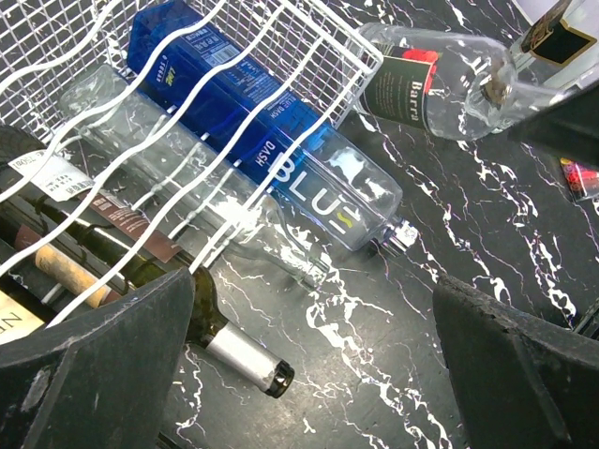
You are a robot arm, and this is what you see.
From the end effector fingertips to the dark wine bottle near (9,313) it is 22.7 centimetres.
